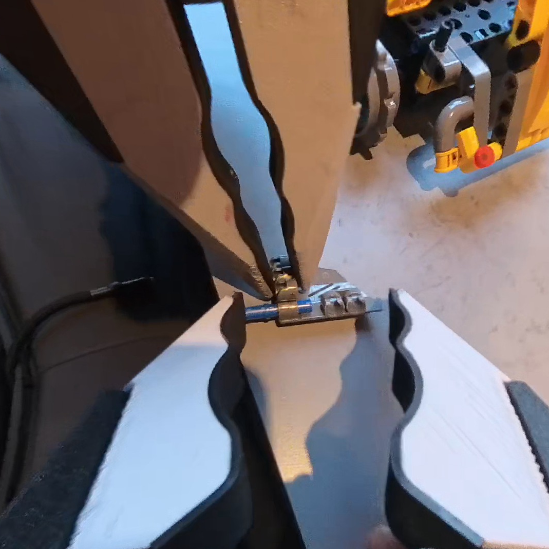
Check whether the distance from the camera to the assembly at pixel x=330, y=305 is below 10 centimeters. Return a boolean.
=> false
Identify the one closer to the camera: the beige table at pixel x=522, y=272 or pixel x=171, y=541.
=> pixel x=171, y=541
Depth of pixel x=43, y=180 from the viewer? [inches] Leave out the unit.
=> 11.1
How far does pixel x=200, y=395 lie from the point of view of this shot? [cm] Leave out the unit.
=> 9.0
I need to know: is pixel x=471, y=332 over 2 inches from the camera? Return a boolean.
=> true
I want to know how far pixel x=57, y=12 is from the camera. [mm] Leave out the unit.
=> 98
